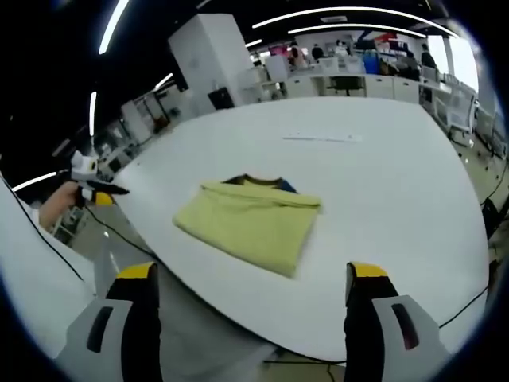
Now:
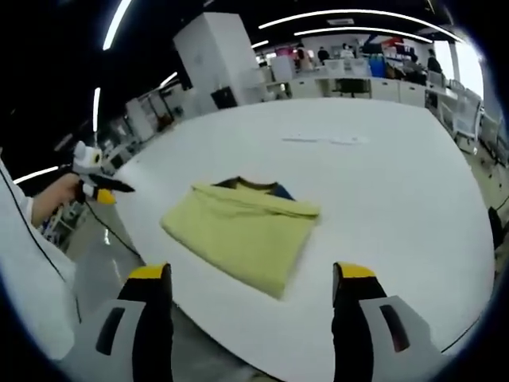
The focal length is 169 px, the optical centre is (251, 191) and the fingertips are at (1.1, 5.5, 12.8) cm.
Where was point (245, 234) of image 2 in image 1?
[256, 224]
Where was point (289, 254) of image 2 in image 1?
[296, 239]
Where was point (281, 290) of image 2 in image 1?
[293, 270]
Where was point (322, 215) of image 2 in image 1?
[323, 205]
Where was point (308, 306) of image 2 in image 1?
[317, 283]
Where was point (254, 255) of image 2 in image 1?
[266, 242]
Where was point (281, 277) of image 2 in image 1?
[292, 260]
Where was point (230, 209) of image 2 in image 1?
[240, 204]
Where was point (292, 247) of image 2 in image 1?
[299, 233]
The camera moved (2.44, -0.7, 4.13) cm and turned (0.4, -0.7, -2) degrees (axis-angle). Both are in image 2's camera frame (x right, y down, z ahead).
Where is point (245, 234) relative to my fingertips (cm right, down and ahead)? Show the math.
In image 1: (256, 224)
Lens distortion: small
Corrected for the turn = (256, 224) rotated by (-0.4, 0.7, 2) degrees = (257, 225)
Disparity in x = 257 - 245 = 12 px
Pixels from centre = 257 - 251 = 6 px
Depth = (focal length * move right - pixels from centre * move ahead) / disparity = (169 * 2.44 - 6 * 4.13) / 12 = (412.36 - 24.78) / 12 = 387.58 / 12 = 32.3 cm
Right of the camera = (x - centre x) * depth / focal length = (245 - 251) * 32.3 / 169 = -1.1 cm
Down from the camera = (y - centre y) * depth / focal length = (234 - 191) * 32.3 / 169 = 8.2 cm
From the fingertips = (right, down, depth) - fingertips = (-1.1, 8.2, 32.3) - (1.1, 5.5, 12.8) = (-2.2, 2.7, 19.5) cm
Between the fingers? no
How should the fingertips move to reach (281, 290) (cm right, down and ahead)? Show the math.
In image 1: (293, 270)
Lens distortion: too large to triangulate
Depth by eye ~ 21.7 cm
Right of the camera ~ 4.5 cm
Down from the camera ~ 14.5 cm
From the fingertips = (right, down, depth) - fingertips = (4.5, 14.5, 21.7) - (1.1, 5.5, 12.8) = (3.4, 9.0, 8.9) cm
Between the fingers? no
